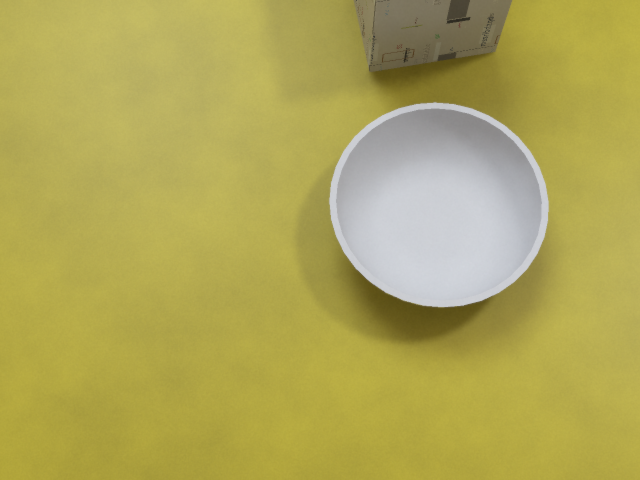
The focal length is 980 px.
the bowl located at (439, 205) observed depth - 47.1 cm
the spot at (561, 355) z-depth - 45.1 cm
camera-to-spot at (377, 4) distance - 43.9 cm
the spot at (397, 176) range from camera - 47.5 cm
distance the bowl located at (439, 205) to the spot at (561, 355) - 9.0 cm
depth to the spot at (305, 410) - 44.3 cm
